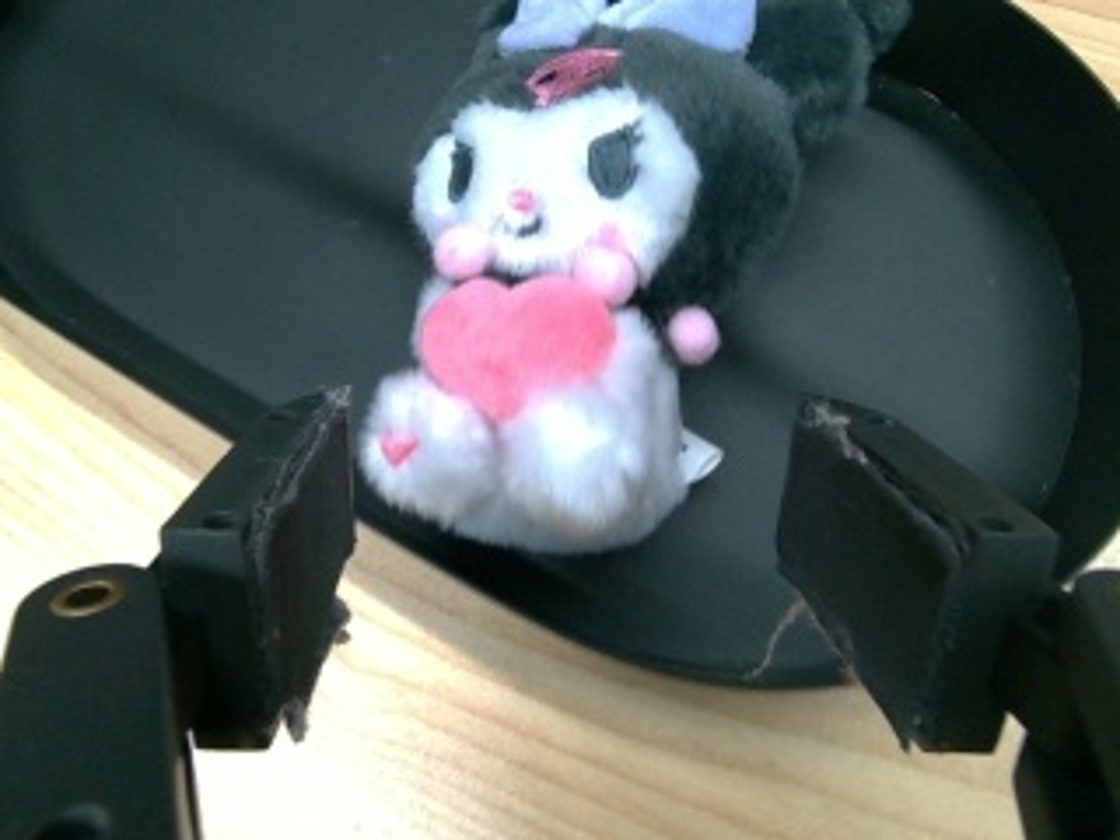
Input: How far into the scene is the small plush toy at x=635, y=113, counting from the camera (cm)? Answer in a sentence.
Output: From the lens, the small plush toy at x=635, y=113 is about 12.7 centimeters away.
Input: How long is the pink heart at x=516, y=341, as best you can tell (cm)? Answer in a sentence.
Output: The real-world length of the pink heart at x=516, y=341 comes to approximately 2.9 centimeters.
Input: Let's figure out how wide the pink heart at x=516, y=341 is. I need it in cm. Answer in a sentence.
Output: The width of the pink heart at x=516, y=341 is 2.0 centimeters.
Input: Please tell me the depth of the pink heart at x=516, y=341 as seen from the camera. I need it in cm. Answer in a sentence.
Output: Along the camera's viewing axis, the pink heart at x=516, y=341 is 12.1 centimeters out.
